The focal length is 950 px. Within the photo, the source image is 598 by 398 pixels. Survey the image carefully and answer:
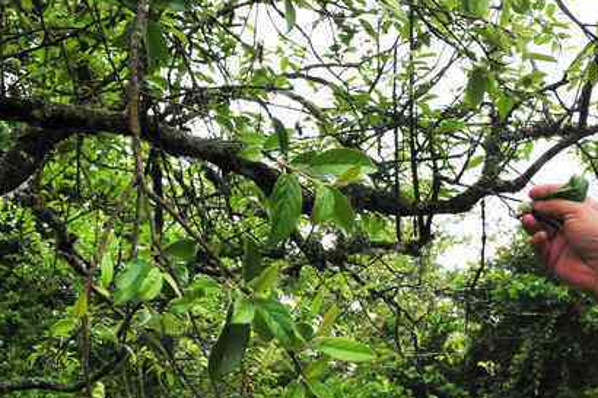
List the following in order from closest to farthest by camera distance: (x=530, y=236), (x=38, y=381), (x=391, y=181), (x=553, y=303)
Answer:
(x=530, y=236) < (x=391, y=181) < (x=38, y=381) < (x=553, y=303)

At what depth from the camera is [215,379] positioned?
1.65m

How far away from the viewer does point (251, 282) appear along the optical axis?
162cm

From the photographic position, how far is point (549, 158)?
89.9 inches

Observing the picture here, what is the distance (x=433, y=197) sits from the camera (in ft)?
8.79

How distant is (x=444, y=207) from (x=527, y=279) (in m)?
11.5

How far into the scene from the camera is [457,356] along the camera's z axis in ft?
15.8

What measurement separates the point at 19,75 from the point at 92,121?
806 millimetres

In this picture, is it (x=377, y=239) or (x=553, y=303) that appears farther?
(x=553, y=303)

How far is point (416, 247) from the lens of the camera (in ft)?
9.84

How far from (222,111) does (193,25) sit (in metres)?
0.32

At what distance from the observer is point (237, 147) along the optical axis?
2.97m

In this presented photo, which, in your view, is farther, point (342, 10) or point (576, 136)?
point (342, 10)

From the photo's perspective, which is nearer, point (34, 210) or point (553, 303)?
point (34, 210)

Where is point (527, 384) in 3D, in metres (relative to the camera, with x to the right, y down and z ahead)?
(3.61, 2.95, 14.73)

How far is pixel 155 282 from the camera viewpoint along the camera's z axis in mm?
1589

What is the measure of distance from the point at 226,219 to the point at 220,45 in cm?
82

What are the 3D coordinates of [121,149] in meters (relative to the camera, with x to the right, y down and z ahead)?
(-0.97, -0.28, 5.63)

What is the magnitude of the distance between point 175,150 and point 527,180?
3.72 ft

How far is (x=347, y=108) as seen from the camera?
3.22 meters

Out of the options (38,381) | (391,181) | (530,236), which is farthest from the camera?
(38,381)

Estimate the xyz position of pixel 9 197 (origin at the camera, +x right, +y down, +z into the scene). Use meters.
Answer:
(-1.54, 0.00, 5.52)

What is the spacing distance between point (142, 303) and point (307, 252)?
80 centimetres
